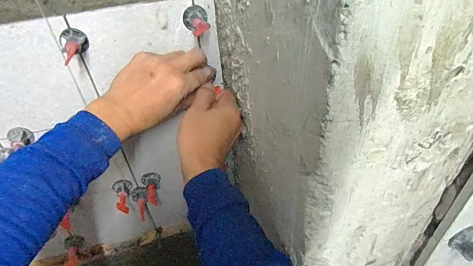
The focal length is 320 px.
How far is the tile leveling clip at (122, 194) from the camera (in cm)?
54.3
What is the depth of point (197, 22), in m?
0.378
